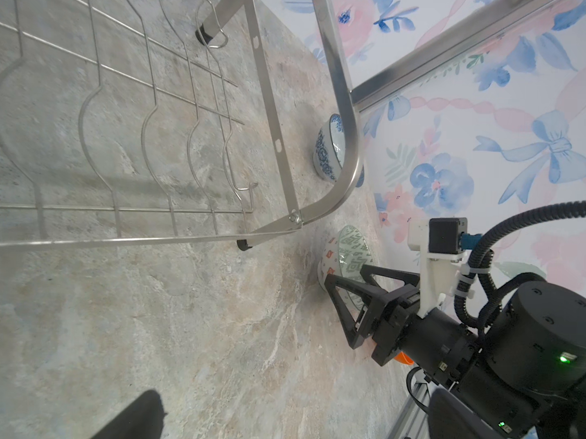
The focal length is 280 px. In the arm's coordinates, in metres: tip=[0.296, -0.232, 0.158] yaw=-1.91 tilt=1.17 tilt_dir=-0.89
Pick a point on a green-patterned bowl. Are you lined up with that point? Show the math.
Green-patterned bowl: pixel (354, 251)
Going straight down, the gripper lands at: (115, 396)
Error right in the image ≈ 0.292 m
Error up in the image ≈ 0.183 m
Image right, in the arm's axes = (cos(yaw), sin(yaw)) = (cos(-1.91), sin(-1.91)) = (-0.333, -0.943)
Image up, in the arm's axes = (-sin(yaw), cos(yaw)) = (0.943, -0.333)
Move = error right · image right + error up · image up = 0.292 · (-0.333, -0.943) + 0.183 · (0.943, -0.333) = (0.075, -0.336) m
Target = tip + move = (0.296, -0.232) + (0.075, -0.336) = (0.371, -0.568) m
Distance to move = √(0.075² + (-0.336)²) = 0.344 m
Lined up (within 0.02 m)? 0.344 ≥ 0.02, so no
